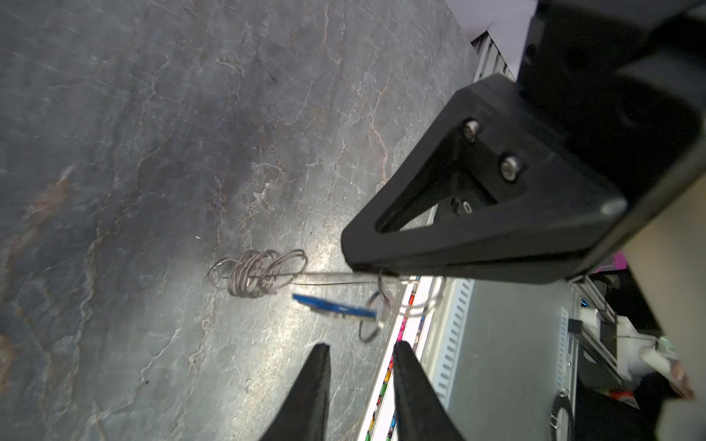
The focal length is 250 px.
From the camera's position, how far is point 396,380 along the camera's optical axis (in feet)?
0.279

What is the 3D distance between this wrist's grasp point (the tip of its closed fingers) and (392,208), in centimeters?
5.7

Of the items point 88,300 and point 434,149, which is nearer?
point 434,149

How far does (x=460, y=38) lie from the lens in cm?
44.1

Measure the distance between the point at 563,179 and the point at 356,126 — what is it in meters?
0.245

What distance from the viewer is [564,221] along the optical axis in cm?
6.7

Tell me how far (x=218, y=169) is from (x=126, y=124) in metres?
0.063

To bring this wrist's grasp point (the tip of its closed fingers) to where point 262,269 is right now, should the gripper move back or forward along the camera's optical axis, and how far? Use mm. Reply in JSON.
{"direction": "forward", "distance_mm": 123}

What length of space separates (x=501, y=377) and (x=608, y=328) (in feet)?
1.845

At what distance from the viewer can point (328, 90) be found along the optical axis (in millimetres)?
274

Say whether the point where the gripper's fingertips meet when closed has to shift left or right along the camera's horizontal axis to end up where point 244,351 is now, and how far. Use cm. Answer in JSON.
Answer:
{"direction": "left", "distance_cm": 9.2}

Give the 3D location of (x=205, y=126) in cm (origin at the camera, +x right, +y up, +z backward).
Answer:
(-12.4, 7.0, -20.3)

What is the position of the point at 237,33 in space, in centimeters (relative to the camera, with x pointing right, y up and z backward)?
(-10.9, 15.6, -22.5)

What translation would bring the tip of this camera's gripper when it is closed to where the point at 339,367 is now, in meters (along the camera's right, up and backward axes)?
(-0.017, -0.090, -0.155)

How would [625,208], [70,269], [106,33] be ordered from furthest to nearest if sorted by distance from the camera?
[106,33] > [70,269] > [625,208]

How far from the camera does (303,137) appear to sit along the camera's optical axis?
0.251m

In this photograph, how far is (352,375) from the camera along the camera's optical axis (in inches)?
10.09

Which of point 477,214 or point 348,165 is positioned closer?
point 477,214

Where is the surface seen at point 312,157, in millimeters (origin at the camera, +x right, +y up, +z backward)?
(-46, 57, -254)

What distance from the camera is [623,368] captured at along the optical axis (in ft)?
2.215

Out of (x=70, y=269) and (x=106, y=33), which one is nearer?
(x=70, y=269)

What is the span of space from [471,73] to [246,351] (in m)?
0.518

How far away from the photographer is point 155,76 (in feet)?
0.616

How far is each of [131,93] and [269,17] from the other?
5.58 inches

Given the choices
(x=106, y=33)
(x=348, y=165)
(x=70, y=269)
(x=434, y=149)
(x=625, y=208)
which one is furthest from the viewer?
(x=348, y=165)

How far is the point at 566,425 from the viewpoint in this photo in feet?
1.694

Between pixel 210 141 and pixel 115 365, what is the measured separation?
15.9 cm
